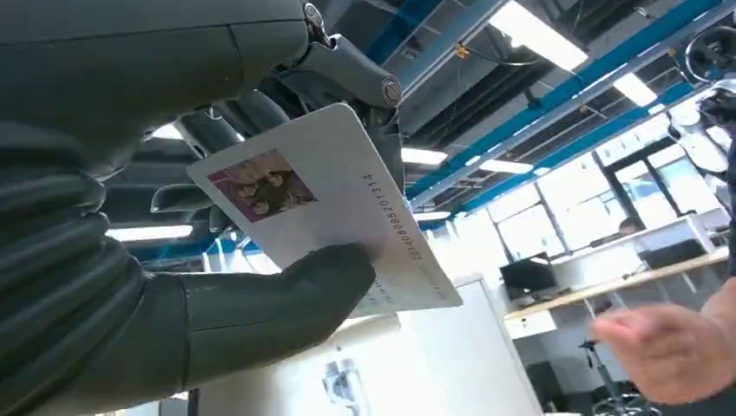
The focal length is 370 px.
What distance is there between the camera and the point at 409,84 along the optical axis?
2723mm

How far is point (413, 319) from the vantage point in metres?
0.48

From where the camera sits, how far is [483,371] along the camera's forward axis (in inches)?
20.11
